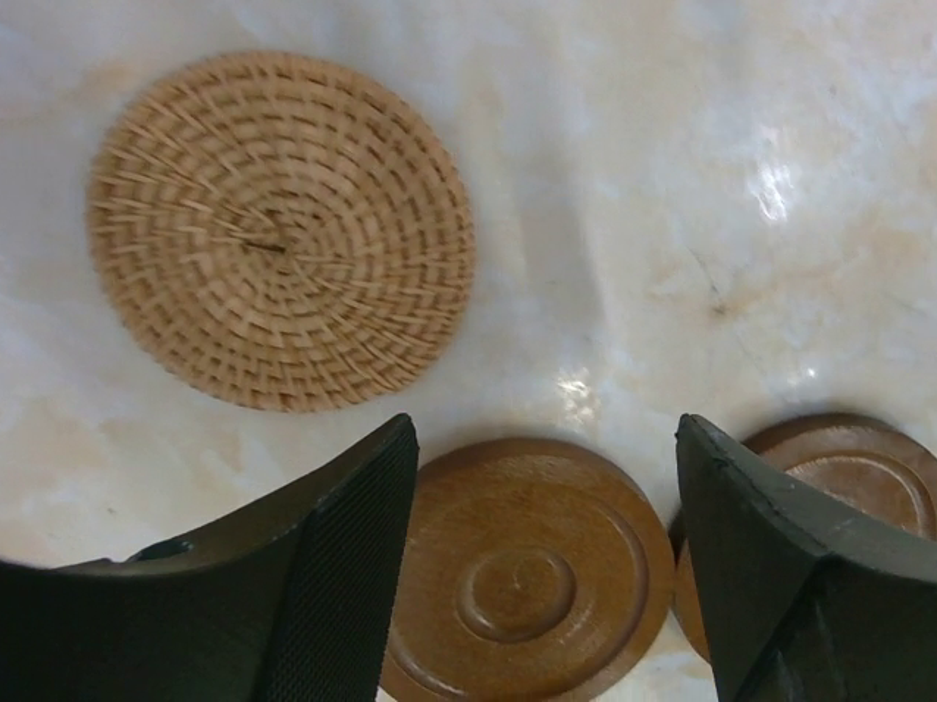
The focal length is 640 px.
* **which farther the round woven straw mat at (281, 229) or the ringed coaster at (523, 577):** The ringed coaster
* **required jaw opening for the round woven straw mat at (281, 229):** 0.098 m
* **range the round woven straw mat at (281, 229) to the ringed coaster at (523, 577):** 0.132 m
